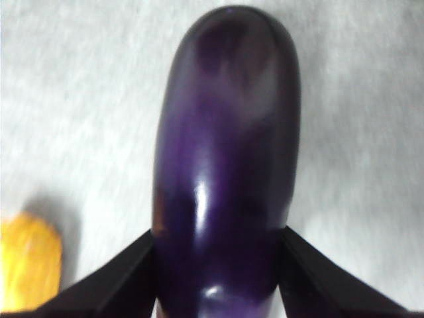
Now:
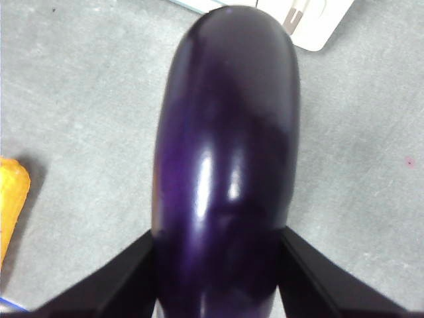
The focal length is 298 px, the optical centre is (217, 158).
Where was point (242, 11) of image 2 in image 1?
moved
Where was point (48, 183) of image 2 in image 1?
[88, 238]
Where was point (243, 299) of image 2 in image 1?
moved
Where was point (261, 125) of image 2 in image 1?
moved
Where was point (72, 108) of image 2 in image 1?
[93, 104]
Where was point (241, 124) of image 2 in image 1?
moved
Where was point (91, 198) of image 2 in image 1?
hidden
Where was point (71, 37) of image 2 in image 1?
out of view
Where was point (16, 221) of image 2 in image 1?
hidden
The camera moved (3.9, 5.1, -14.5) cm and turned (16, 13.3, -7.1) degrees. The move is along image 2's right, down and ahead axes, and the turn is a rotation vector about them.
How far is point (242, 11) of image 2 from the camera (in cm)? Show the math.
In image 1: it moved, so can't triangulate
Estimated depth ≈ 9.3 cm
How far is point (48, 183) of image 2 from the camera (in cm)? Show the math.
In image 1: (88, 238)
Lens distortion: small
With the camera's turn undone = (88, 238) rotated by (-16, -13.3, 7.1) degrees = (-49, 332)
Shift in y = 332 − 183 = 149 px
Pixels from centre = 332 − 158 = 174 px
Depth = (focal length × move down − pixels from centre × move ahead) ÷ shift = (298 × 5.1 − 174 × (-14.5)) ÷ 149 = (1519.8 − (-2523)) ÷ 149 = 4042.8 ÷ 149 = 27.1 cm
